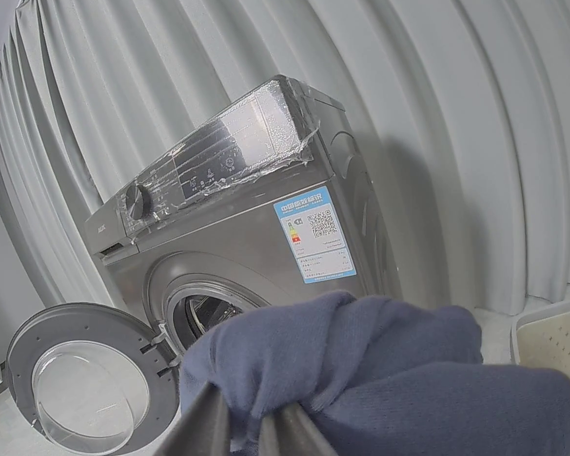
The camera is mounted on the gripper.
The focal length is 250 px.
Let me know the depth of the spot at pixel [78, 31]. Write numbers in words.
Eighty-eight centimetres
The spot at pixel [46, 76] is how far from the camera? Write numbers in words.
One hundred centimetres
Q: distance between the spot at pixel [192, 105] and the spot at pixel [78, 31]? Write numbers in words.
Ninety-six centimetres
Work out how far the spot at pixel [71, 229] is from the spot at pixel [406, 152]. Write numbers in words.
One hundred seventy-five centimetres
